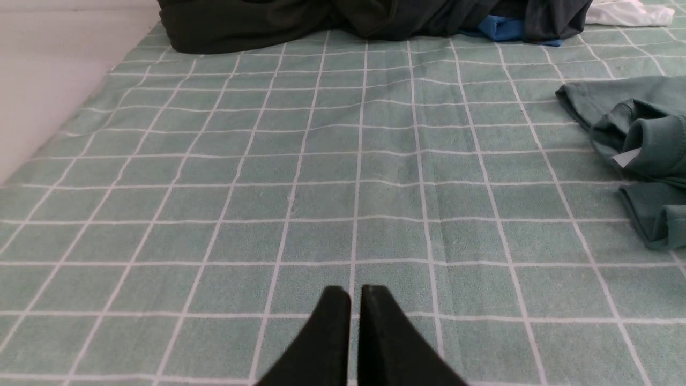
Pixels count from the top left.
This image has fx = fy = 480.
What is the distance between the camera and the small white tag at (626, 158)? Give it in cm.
31.5cm
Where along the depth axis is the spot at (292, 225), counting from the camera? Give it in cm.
33.1cm
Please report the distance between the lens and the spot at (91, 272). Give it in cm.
31.0cm
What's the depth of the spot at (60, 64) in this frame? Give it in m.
0.602m
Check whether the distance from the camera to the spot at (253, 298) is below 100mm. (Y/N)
N
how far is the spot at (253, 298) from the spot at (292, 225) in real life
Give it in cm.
6.4cm
